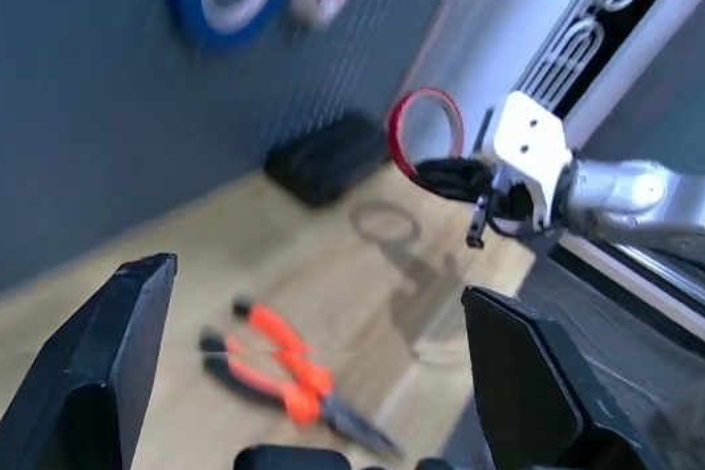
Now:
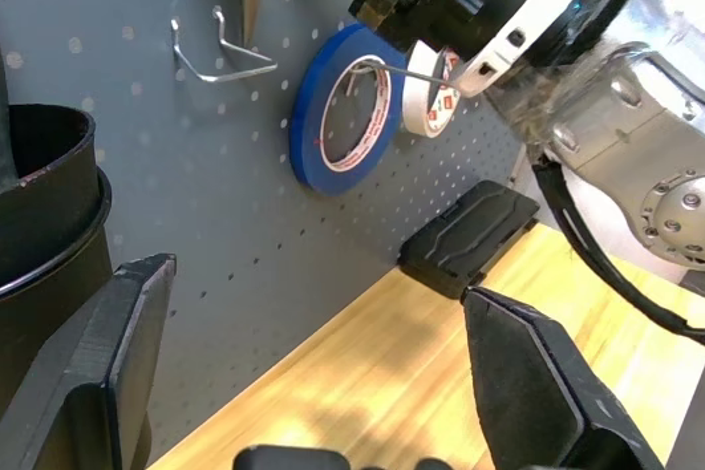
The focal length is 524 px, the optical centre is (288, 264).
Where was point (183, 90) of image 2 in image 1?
out of view
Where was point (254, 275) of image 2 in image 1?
[108, 122]
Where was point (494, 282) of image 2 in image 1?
[352, 205]
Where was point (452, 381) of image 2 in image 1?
[301, 285]
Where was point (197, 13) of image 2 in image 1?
out of view
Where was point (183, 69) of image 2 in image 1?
out of view
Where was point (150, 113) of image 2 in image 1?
out of view
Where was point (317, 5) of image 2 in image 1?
out of view
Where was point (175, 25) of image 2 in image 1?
out of view
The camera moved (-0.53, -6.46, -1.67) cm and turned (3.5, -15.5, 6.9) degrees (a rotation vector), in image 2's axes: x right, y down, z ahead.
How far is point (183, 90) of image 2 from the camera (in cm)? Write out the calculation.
Match in image 1: out of view, so can't triangulate
Depth ≈ 25.7 cm
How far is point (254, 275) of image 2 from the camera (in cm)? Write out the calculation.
Match in image 1: (108, 122)
Lens distortion: small
With the camera's turn undone = (108, 122) rotated by (-3.5, 15.5, -6.9) degrees = (245, 176)
Parallax in y = 176 - 275 = -99 px
Pixels from centre = 176 - 264 = -88 px
Depth = (focal length · move down - pixels from centre · move ahead) / parallax = (524 · (-6.46) - (-88) · (-1.67)) / (-99) = (-3385.04 - 146.96) / (-99) = -3532 / (-99) = 35.7 cm
